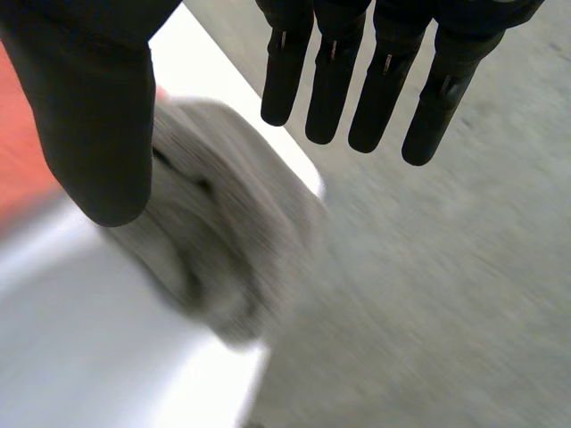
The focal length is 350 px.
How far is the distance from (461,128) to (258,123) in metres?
0.337

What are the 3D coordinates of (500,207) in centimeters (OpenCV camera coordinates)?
(38.4, -0.7, 61.6)

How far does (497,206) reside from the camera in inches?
24.25

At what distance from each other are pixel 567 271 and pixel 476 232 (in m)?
0.175

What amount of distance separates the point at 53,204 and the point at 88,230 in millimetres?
28

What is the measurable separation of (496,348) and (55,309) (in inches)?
33.30

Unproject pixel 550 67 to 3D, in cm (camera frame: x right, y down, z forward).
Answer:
(39.2, -21.1, 51.0)

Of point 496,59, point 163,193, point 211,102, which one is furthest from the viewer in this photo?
point 496,59

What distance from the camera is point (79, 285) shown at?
0.684 ft

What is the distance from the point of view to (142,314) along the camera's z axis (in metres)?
0.228

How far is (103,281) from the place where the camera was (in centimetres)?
21.9

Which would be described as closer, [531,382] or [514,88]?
[514,88]

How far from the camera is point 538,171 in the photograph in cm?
57.7

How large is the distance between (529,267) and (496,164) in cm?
21.8

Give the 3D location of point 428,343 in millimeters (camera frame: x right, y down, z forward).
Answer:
(329, 298, 785)

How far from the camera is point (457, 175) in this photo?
613 millimetres

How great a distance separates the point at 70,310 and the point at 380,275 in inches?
24.94

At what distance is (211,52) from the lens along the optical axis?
57.5 cm

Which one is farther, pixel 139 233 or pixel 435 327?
pixel 435 327

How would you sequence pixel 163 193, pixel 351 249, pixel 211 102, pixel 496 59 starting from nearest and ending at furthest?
pixel 163 193 < pixel 211 102 < pixel 496 59 < pixel 351 249

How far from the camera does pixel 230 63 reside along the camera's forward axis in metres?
0.606

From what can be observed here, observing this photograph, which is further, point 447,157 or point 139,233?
point 447,157

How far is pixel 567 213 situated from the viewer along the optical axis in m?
0.590
